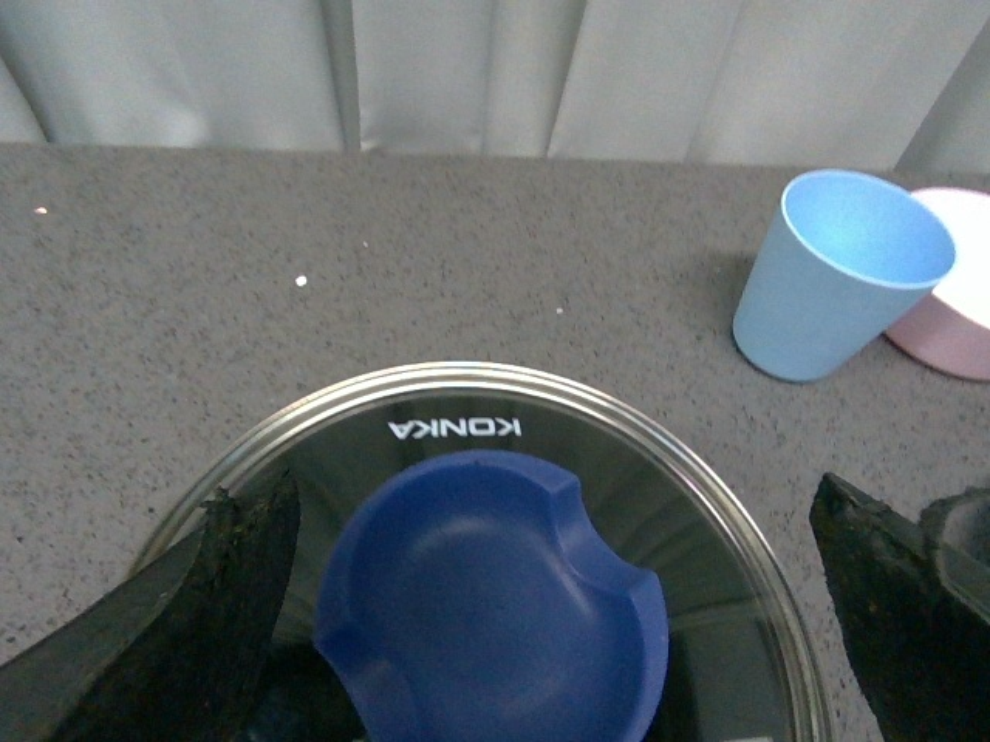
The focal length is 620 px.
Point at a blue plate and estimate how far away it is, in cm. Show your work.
Position in the image: (480, 617)
Edge pixels: (320, 595), (661, 595)
Apparent size = 661 − 320 = 341 px
True size ≈ 5.7 cm
Distance from the camera = focal length × true size ÷ apparent size = 620 × 5.7 ÷ 341 = 10.4 cm
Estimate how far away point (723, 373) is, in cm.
31.7
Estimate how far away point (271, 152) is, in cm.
39.3
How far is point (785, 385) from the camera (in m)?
0.316
